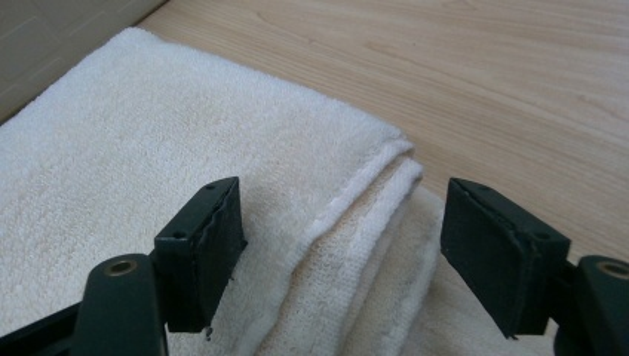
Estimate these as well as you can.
* **the point at 263,254 depth value:** 9 centimetres
* **the point at 198,321 distance from viewpoint:** 7 centimetres
* **lens-to-point at 475,71 distance:** 18 centimetres
* **the point at 343,285 camera depth:** 9 centimetres
* **the point at 448,57 distance from lens:** 18 centimetres
* **the point at 306,281 distance to camera:** 9 centimetres
* **the point at 211,312 distance from lens:** 7 centimetres
* **distance between the point at 343,285 and the point at 198,321:** 4 centimetres
